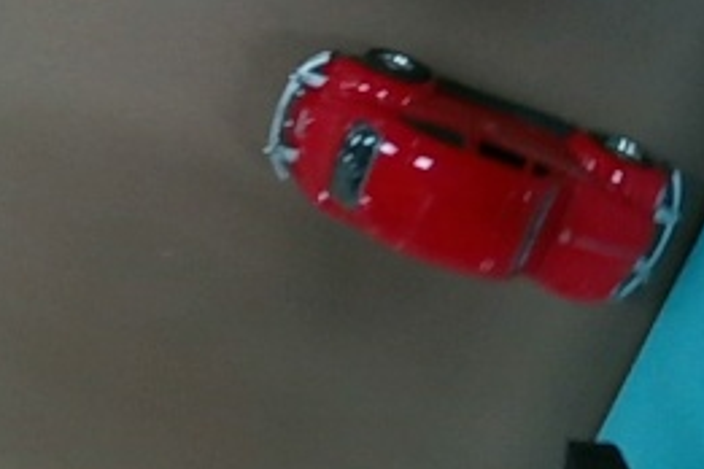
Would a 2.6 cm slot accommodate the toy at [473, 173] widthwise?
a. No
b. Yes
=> a.
